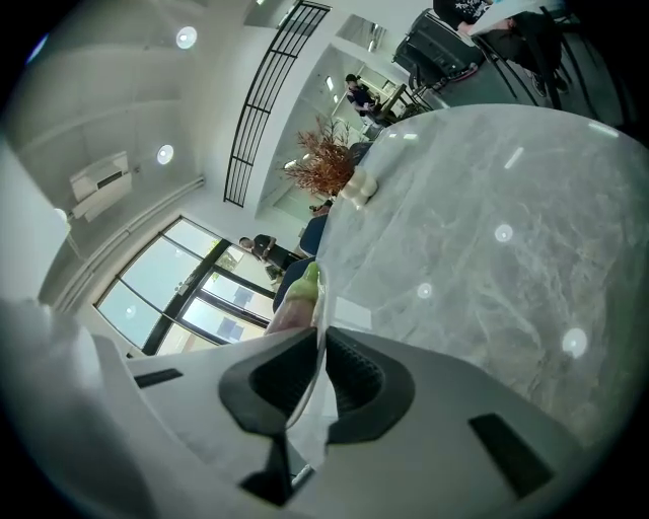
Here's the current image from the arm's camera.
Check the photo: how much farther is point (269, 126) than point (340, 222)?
243 centimeters

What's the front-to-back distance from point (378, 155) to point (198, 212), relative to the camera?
341 centimeters

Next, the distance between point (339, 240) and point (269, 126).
430 centimeters

